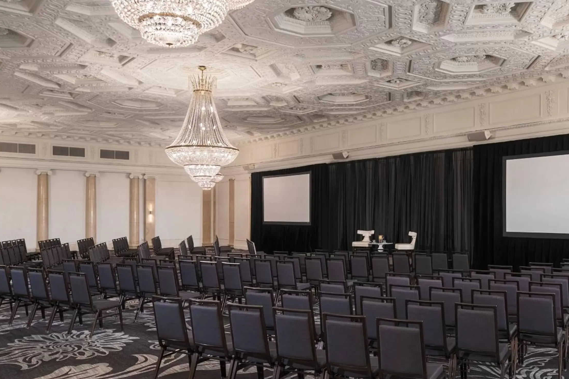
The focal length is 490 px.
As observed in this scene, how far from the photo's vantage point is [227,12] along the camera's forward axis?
147 inches

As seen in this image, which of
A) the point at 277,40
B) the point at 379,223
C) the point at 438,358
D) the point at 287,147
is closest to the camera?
the point at 438,358

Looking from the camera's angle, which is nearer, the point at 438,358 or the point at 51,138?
the point at 438,358

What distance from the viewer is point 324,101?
41.9 ft

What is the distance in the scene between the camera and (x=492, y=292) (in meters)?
4.73

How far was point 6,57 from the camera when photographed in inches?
353

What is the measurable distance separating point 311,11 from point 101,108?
8418mm

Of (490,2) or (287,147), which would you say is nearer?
(490,2)

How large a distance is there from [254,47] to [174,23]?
16.8 ft

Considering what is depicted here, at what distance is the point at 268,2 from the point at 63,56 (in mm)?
4405

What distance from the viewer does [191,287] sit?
8452 millimetres

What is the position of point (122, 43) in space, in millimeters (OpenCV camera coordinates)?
(-2630, -2371, 8231)

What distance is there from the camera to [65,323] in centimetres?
775

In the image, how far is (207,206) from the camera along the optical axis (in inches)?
856

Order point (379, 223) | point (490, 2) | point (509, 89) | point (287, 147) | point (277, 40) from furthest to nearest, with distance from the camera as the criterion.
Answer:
point (287, 147), point (379, 223), point (509, 89), point (277, 40), point (490, 2)

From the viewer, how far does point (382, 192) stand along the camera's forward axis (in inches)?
579

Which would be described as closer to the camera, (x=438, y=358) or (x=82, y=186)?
(x=438, y=358)

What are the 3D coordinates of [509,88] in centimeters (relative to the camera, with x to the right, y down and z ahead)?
(518, -232, 1103)

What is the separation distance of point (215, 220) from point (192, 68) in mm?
12829

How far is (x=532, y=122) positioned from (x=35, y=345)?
34.0ft

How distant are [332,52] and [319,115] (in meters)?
5.88

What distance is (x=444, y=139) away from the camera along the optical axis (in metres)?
12.5

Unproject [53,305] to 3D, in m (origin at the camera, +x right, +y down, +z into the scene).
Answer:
(-3.42, 1.74, 7.35)
